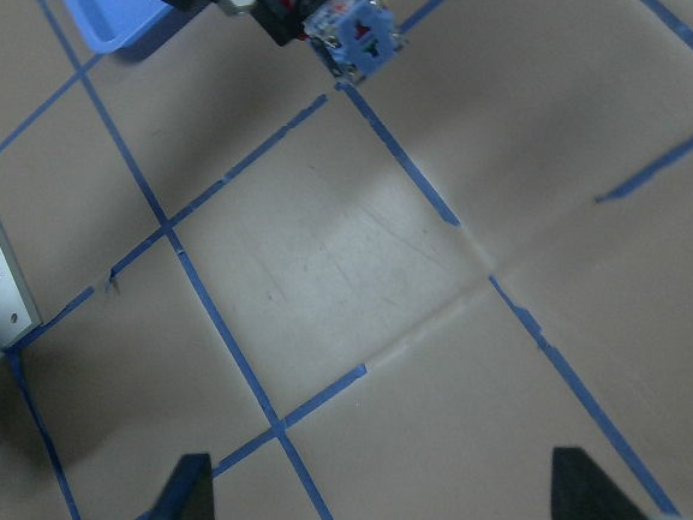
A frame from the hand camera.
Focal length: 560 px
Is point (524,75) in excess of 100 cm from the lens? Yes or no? No.
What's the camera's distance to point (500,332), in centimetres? 46.4 cm.
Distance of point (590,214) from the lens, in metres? 0.456 m.
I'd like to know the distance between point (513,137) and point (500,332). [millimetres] 168 mm.
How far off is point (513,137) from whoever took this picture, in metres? 0.486 m.
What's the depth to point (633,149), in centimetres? 45.3 cm.
